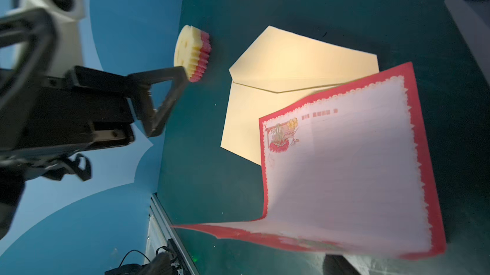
Q1. Quick question: if the gripper goes left, does it move toward the envelope at (290, 66)? Reply YES or NO.
A1. NO

Q2. The paper at (350, 194) right or left of gripper?
A2. right

Q3. On screen, must the paper at (350, 194) move down or up to reach the envelope at (290, 66)?
A3. up

Q4. Say the robot moves its gripper 40 centimetres forward in the direction it's pointing. Would the fingertips end up short of where they'd be level with the envelope at (290, 66)? Reply YES or NO.
A4. NO

